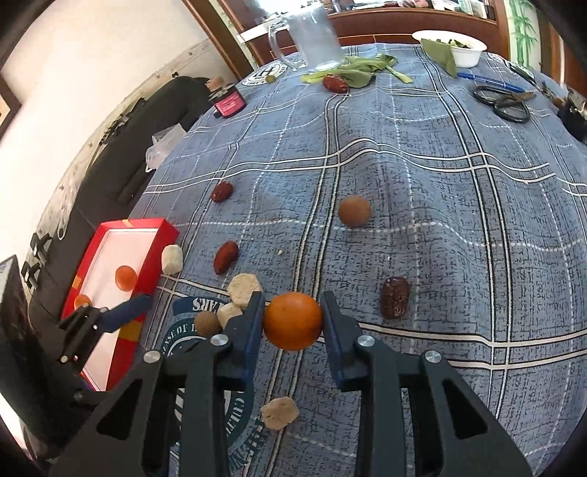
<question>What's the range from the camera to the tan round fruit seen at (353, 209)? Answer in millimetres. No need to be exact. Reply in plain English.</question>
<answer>The distance between the lens and the tan round fruit seen at (353, 209) is 158 millimetres.</answer>
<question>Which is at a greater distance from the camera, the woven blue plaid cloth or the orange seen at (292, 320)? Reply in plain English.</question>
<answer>Ranking the woven blue plaid cloth and the orange seen at (292, 320) by depth, the farther comes out as the woven blue plaid cloth.</answer>
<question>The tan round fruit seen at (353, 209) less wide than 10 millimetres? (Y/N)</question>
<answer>N</answer>
